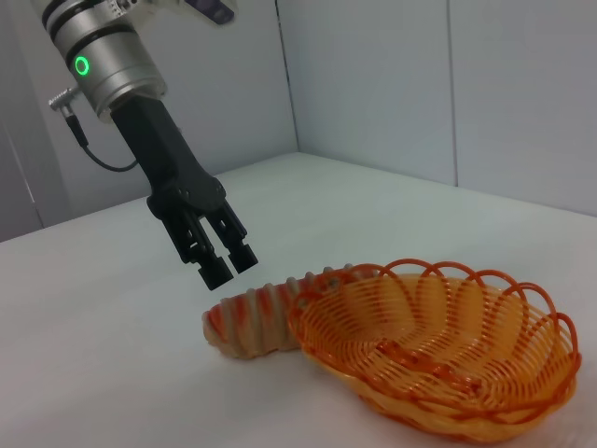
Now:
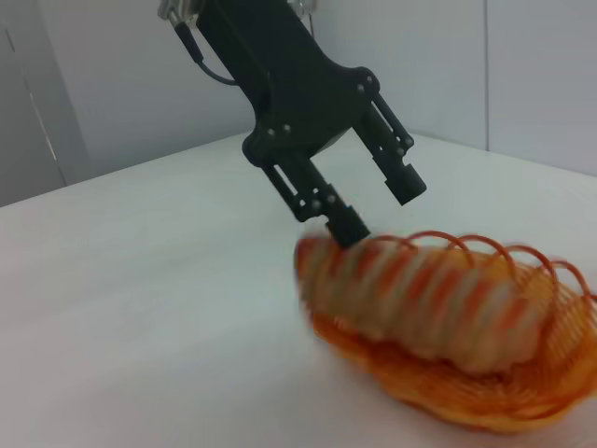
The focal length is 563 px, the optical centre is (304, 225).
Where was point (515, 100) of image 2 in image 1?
[479, 139]
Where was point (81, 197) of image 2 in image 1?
[61, 238]
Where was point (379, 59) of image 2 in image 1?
[351, 102]
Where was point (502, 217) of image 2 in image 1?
[472, 247]
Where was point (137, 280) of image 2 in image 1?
[122, 316]
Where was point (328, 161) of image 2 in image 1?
[306, 199]
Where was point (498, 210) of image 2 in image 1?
[468, 241]
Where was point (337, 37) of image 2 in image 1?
[310, 82]
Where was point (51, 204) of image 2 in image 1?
[31, 246]
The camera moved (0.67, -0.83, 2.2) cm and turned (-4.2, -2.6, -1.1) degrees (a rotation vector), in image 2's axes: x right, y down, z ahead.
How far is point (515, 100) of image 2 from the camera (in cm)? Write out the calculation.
Same point in image 1: (479, 139)
Lens distortion: small
Without the rotation = (479, 139) rotated by (4.2, 2.6, 1.1) degrees = (512, 98)
Parallax in x = 512 − 515 = -3 px, too small to triangulate
Estimated depth ≈ 61.6 cm
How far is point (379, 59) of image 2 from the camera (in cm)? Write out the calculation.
Same point in image 1: (351, 102)
Lens distortion: small
Without the rotation = (351, 102) rotated by (4.2, 2.6, 1.1) degrees = (381, 58)
Parallax in x = 381 − 379 = 2 px, too small to triangulate
Estimated depth ≈ 81.4 cm
